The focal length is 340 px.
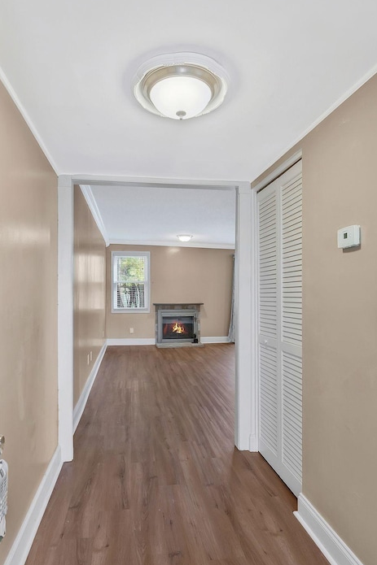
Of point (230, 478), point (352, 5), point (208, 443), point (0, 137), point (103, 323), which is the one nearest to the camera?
point (352, 5)

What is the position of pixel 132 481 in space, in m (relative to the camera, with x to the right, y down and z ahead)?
(-0.38, 1.35, 2.26)

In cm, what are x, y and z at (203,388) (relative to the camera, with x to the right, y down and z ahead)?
(19, 143, 457)

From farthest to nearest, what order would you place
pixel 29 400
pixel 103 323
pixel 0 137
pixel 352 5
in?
1. pixel 103 323
2. pixel 29 400
3. pixel 0 137
4. pixel 352 5

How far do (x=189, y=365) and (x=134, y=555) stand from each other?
14.3ft

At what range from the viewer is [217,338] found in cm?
857

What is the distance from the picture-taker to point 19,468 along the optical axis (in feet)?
5.13

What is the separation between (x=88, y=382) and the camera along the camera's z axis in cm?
416

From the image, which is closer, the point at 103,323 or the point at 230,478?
the point at 230,478

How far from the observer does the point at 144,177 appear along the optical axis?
8.62ft

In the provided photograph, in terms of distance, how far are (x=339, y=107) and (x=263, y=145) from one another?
535mm

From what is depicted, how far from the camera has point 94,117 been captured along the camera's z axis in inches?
67.8

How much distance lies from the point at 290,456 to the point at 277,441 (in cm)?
20

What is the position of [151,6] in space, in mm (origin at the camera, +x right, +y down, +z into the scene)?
(-116, -850, 1071)

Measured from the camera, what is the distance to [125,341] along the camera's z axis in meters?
7.89

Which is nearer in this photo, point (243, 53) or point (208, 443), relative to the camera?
point (243, 53)

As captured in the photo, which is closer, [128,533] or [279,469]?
[128,533]

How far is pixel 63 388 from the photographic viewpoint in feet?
8.12

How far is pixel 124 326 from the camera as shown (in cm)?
792

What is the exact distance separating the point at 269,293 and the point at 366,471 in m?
1.30

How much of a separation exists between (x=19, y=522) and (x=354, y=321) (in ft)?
5.90

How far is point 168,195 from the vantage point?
13.3 feet

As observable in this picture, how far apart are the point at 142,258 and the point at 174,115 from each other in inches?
261
